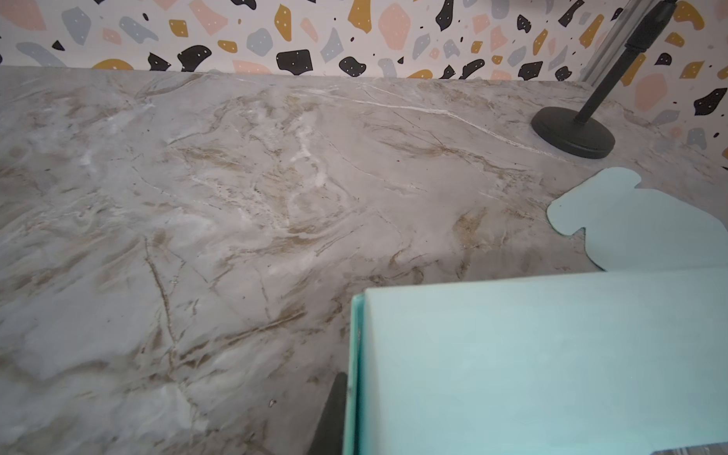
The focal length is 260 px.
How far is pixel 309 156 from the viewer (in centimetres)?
29.6

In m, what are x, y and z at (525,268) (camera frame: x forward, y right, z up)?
(0.239, 0.145, -0.035)

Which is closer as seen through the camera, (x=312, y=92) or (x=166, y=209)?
(x=166, y=209)

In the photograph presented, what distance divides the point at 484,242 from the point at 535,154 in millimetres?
199

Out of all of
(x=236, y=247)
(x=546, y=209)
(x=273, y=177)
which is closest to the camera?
(x=236, y=247)

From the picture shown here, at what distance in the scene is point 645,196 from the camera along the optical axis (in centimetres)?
33.9

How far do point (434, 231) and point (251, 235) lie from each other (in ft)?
0.541

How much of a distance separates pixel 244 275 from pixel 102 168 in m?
0.179

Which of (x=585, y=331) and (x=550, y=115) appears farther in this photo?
(x=550, y=115)

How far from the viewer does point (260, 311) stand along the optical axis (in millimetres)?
179

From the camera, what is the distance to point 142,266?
187mm

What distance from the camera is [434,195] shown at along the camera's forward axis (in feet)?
0.933

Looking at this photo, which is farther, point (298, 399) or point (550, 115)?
point (550, 115)

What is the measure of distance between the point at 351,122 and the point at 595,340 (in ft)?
1.101

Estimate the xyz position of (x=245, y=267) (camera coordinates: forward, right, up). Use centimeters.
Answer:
(19.8, -9.1, -2.9)

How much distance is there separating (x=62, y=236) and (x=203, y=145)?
136mm

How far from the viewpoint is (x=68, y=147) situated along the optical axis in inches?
9.88

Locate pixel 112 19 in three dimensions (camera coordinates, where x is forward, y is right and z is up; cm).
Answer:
(35.0, -32.8, 25.4)

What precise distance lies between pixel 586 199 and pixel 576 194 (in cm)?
1.1

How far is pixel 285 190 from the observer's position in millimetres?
257

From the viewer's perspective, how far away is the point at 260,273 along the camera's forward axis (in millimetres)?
197

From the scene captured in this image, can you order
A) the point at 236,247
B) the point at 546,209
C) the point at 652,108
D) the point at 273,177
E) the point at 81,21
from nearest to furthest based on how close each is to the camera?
the point at 236,247, the point at 273,177, the point at 546,209, the point at 81,21, the point at 652,108

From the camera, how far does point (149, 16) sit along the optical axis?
0.359m
